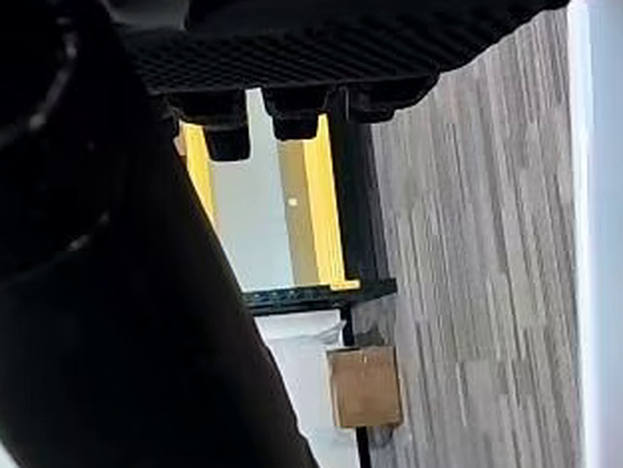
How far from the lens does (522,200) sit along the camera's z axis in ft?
3.884

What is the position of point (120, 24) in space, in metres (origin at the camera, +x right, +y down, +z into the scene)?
(-0.019, -0.021, 0.061)

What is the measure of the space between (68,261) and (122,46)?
2.1 cm

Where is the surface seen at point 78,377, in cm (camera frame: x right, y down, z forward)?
(-2.4, 1.5, 5.9)

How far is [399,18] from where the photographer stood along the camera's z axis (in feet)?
0.236

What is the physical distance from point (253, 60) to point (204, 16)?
0.019m

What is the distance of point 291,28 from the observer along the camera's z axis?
0.070 m

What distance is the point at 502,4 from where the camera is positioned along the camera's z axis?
71 millimetres

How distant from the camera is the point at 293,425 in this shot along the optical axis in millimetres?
79

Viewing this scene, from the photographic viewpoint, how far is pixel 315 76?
3.53 inches

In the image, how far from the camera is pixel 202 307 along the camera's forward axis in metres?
0.064

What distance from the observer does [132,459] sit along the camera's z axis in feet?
0.207

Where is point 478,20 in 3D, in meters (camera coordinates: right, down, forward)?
(0.018, -0.024, 0.074)

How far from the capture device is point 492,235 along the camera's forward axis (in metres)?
1.277
